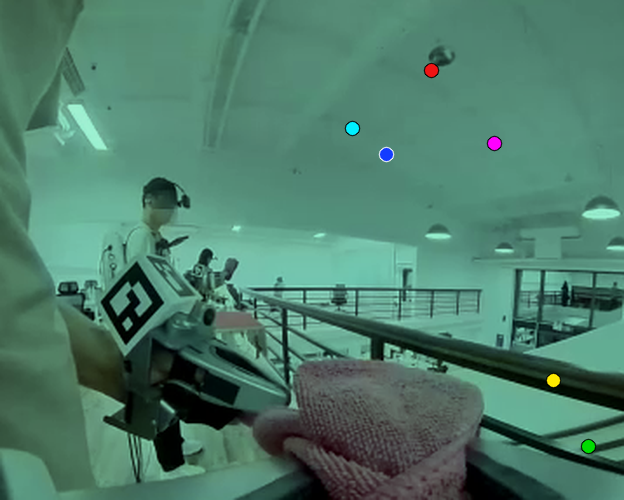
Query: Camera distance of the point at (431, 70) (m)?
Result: 2.68 m
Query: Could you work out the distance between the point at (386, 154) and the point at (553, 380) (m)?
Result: 4.60 m
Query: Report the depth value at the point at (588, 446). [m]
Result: 0.88 m
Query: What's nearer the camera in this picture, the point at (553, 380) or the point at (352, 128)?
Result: The point at (553, 380)
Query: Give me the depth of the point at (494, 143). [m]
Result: 3.48 m
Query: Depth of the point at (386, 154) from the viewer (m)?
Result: 4.48 m
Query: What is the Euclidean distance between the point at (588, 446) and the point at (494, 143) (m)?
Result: 4.20 m
